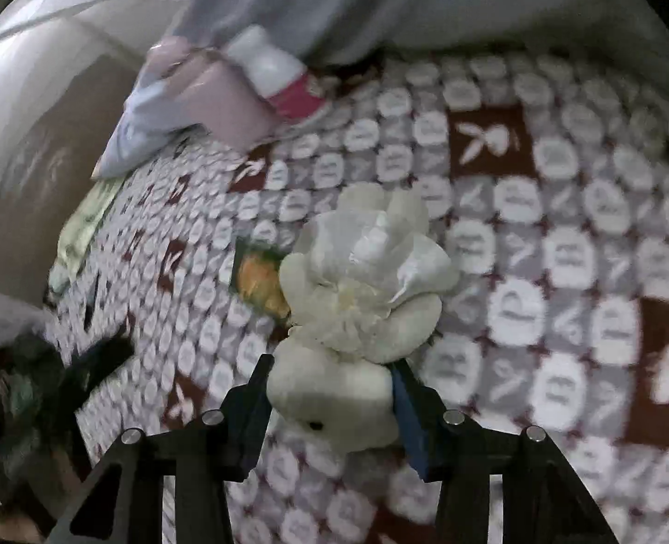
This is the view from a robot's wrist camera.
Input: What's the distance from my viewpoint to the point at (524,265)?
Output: 10.5 centimetres
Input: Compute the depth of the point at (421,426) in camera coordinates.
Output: 6.8 centimetres
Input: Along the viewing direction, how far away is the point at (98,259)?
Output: 60.6 centimetres
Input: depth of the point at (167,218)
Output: 34.4 centimetres
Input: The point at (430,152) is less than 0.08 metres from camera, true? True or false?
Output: false
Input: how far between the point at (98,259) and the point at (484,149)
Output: 88.7 centimetres
